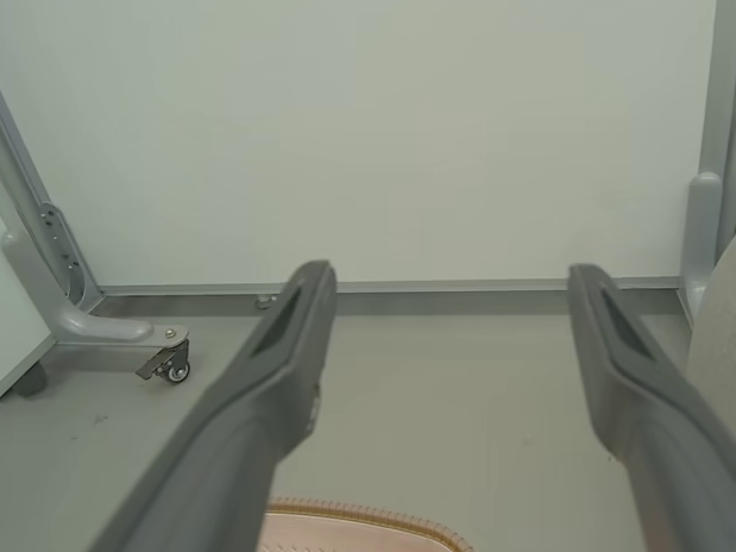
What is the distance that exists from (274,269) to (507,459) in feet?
1.456

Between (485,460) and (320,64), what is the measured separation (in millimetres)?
509

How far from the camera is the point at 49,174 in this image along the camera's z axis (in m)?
0.905

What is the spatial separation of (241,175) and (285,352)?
30.28 inches

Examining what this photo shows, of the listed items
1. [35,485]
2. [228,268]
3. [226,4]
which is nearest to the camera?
[226,4]

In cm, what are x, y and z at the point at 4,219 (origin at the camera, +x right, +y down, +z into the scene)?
(-48.3, -7.7, 82.2)

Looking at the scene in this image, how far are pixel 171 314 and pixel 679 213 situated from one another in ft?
2.680

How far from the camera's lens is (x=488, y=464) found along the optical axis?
2.184 ft

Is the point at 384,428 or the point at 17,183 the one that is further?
the point at 17,183

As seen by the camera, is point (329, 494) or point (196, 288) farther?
point (196, 288)

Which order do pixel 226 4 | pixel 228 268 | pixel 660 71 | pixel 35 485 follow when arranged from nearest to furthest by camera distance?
pixel 660 71 → pixel 226 4 → pixel 35 485 → pixel 228 268

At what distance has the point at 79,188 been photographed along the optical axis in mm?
908

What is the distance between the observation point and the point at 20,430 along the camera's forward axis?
0.876m

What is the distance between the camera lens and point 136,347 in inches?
34.76

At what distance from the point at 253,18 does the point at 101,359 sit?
556 millimetres

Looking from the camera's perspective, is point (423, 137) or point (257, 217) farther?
point (257, 217)

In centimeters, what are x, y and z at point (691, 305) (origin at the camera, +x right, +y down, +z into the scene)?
(40.9, 3.8, 70.2)

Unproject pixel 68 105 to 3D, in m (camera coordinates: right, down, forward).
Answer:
(-0.411, -0.237, 0.830)

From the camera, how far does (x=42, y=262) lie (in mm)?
857

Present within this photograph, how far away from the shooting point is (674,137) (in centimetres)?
65.5

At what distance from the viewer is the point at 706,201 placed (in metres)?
0.673

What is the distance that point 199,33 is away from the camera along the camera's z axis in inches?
28.57

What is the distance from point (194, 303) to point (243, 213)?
9.53 inches
